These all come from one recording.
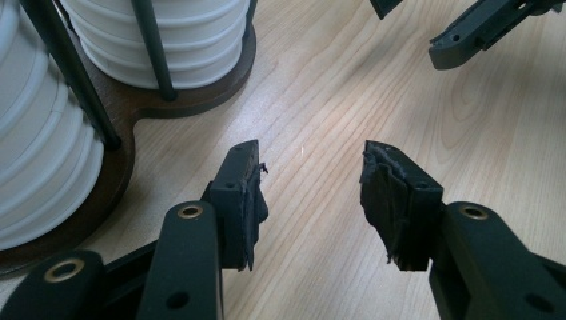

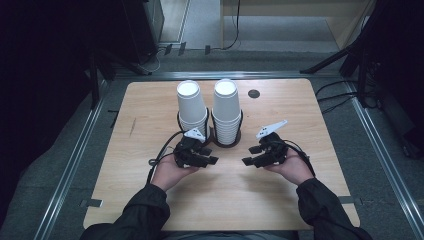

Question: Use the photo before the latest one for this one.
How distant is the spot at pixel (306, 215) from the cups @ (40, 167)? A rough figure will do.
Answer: 5 inches

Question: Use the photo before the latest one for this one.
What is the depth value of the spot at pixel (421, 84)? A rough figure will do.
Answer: 9 inches

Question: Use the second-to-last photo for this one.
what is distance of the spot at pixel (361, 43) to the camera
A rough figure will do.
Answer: 9 inches

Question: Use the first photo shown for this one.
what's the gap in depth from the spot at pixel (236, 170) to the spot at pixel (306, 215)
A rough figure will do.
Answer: 3 inches

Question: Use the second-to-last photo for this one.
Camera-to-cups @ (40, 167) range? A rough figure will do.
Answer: 4 inches

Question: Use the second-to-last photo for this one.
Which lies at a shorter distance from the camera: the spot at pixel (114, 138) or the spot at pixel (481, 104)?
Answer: The spot at pixel (114, 138)

